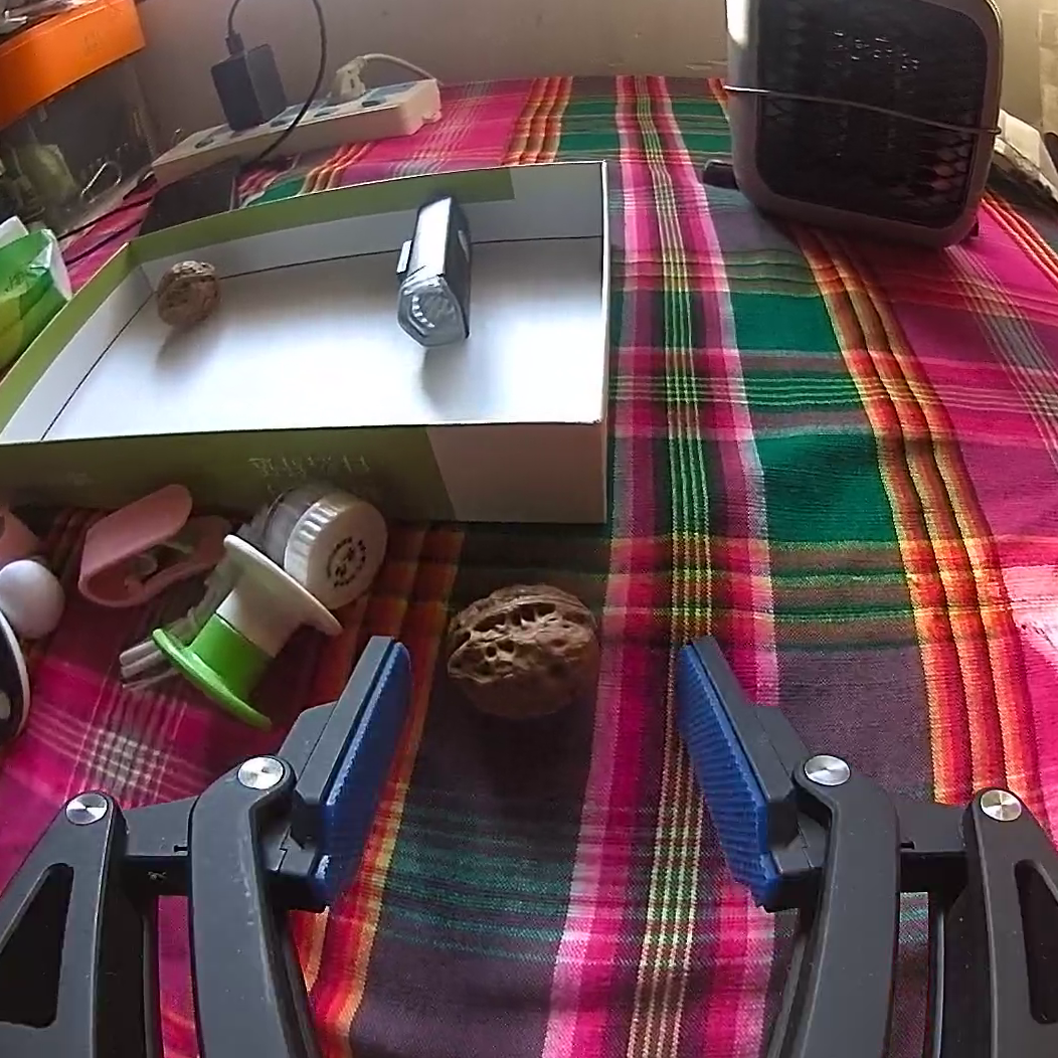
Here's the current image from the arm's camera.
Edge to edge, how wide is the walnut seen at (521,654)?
0.029 meters.
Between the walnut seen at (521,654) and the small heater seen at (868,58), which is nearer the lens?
The walnut.
